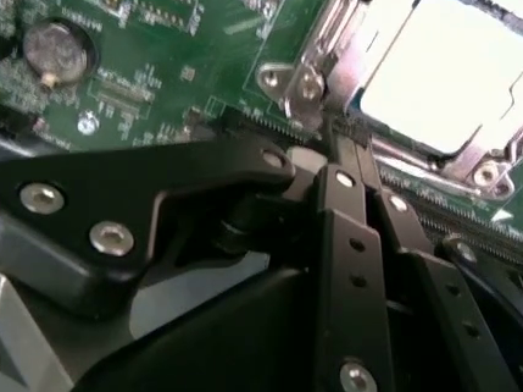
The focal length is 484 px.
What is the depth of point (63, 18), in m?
0.154
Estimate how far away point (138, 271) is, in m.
0.070
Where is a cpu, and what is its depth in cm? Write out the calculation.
Position in the image: (444, 70)
Edge pixels: (412, 138), (487, 15)
Size in the image = √((487 − 412)² + (138 − 15)²) = 144 px
True size ≈ 4.4 cm
Distance = focal length × true size ÷ size in the image = 484 × 4.4 ÷ 144 = 14.8 cm
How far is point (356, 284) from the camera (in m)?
0.084
